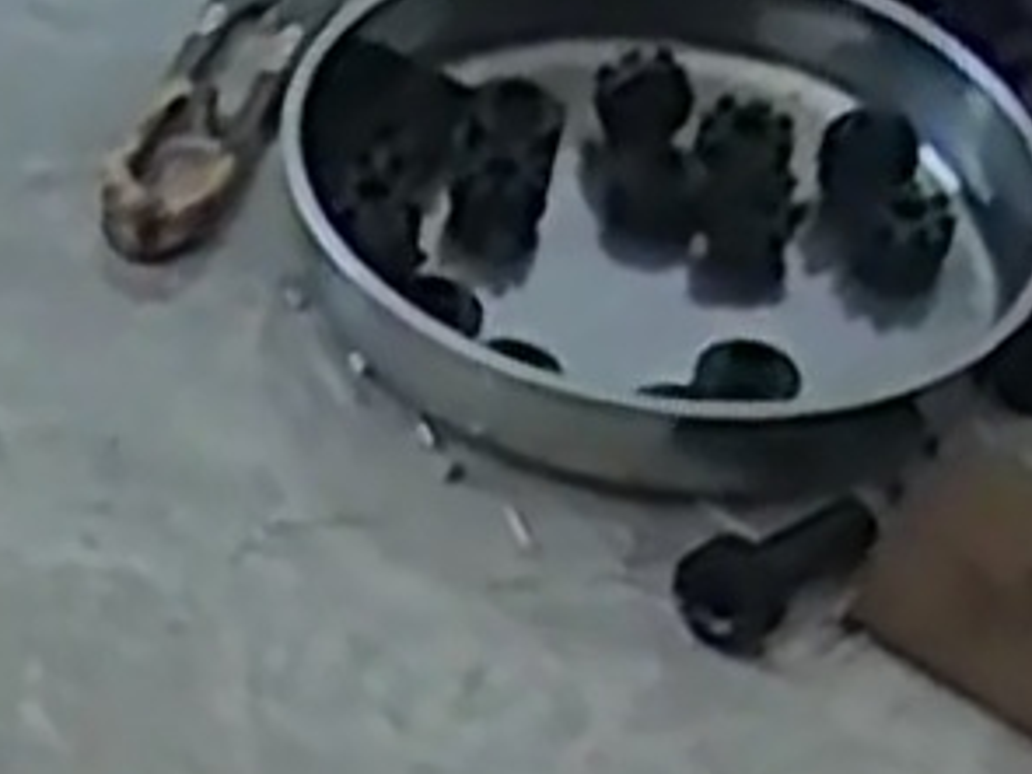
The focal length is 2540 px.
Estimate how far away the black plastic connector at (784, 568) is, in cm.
42.9
